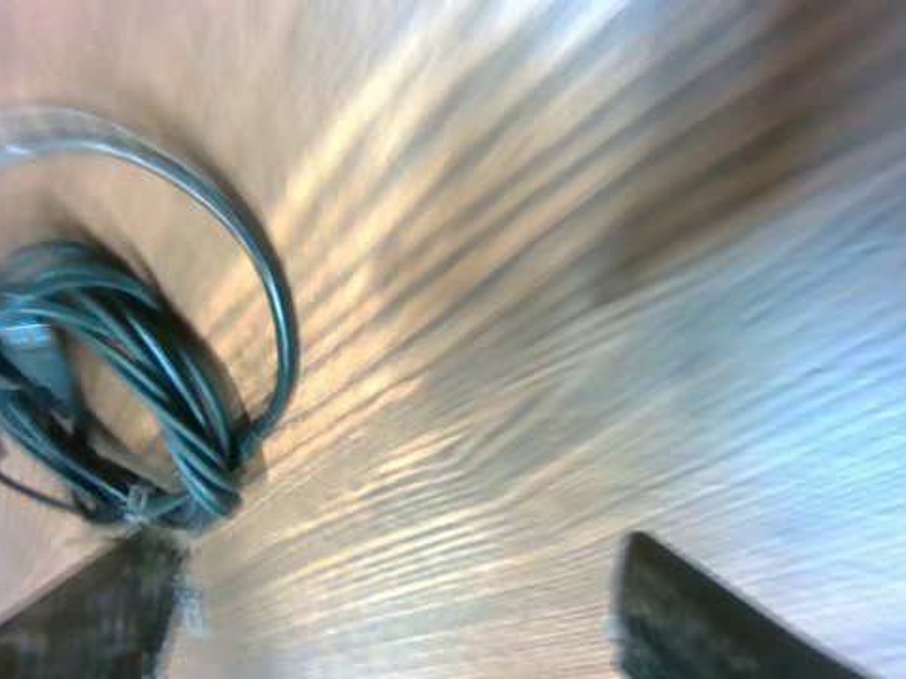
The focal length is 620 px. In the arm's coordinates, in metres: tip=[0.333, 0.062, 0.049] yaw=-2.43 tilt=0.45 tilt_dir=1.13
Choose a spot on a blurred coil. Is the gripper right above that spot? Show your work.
Blurred coil: pixel (110, 415)
Going straight down, the gripper lands at: (512, 356)
Gap right in the picture ≈ -0.151 m
Gap up in the picture ≈ -0.076 m
Picture right, in the arm's axes = (cos(yaw), sin(yaw)) = (cos(-2.43), sin(-2.43)) = (-0.757, -0.653)
Picture up, in the arm's axes = (-sin(yaw), cos(yaw)) = (0.653, -0.757)
Move = gap right × picture right + gap up × picture up = -0.151 × (-0.757, -0.653) + (-0.076) × (0.653, -0.757) = (0.065, 0.156) m
Target = tip + move = (0.333, 0.062) + (0.065, 0.156) = (0.398, 0.218) m
Length of the move = √(0.065² + 0.156²) = 0.169 m
Lined up (within 0.02 m)? 0.169 ≥ 0.02, so no
